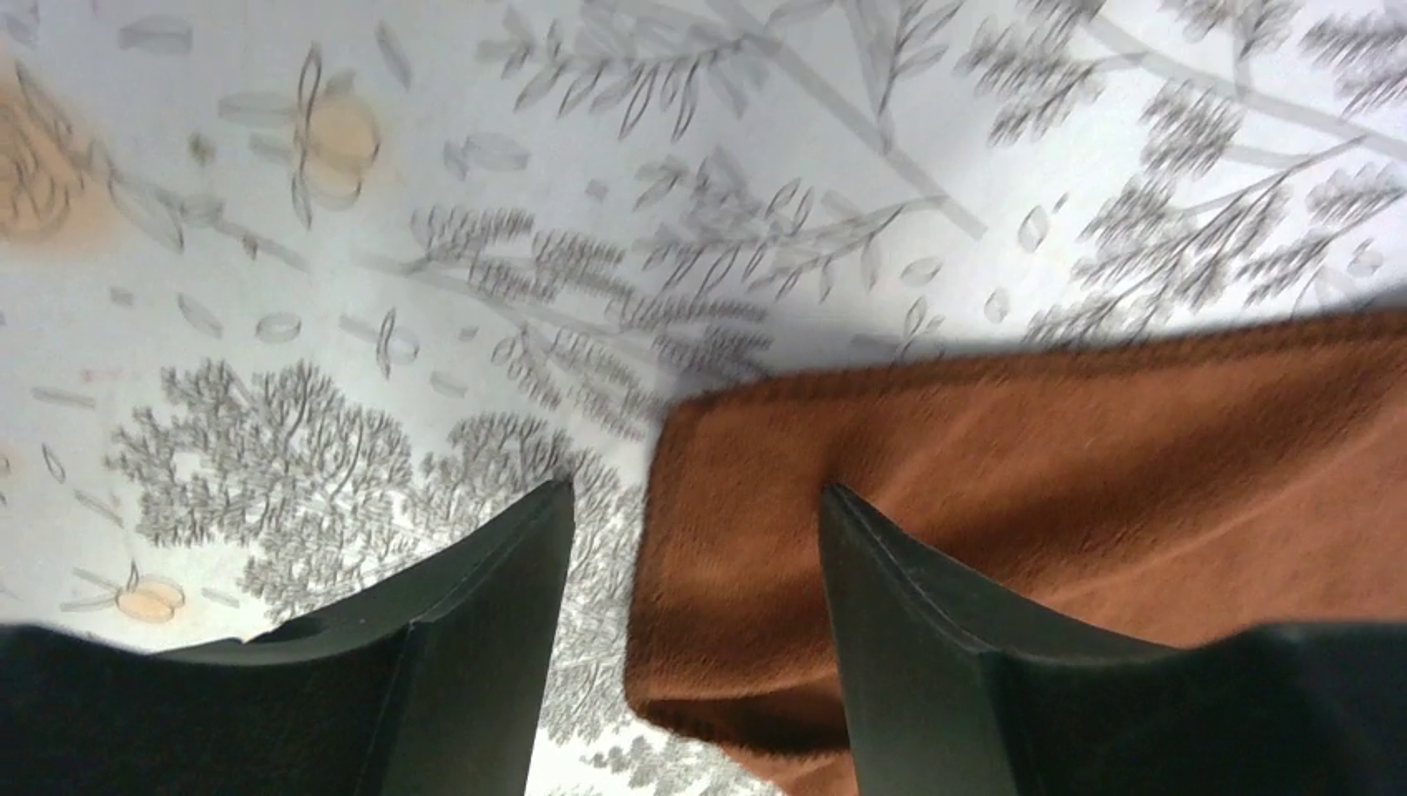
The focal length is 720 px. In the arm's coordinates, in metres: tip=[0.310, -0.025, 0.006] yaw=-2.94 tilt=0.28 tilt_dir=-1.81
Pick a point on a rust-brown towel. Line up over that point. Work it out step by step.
Rust-brown towel: at (1160, 480)
Going straight down, the gripper lands at: (693, 491)
Error right in the picture ≈ 0.105 m
Error up in the picture ≈ -0.004 m
Picture right, in the arm's axes = (cos(yaw), sin(yaw)) = (cos(-2.94), sin(-2.94)) = (-0.980, -0.200)
Picture up, in the arm's axes = (-sin(yaw), cos(yaw)) = (0.200, -0.980)
Move = error right × picture right + error up × picture up = 0.105 × (-0.980, -0.200) + (-0.004) × (0.200, -0.980) = (-0.104, -0.017) m
Target = tip + move = (0.310, -0.025) + (-0.104, -0.017) = (0.206, -0.042) m
Length of the move = √((-0.104)² + (-0.017)²) = 0.105 m
Lined up already (within 0.02 m)? 0.105 ≥ 0.02, so no
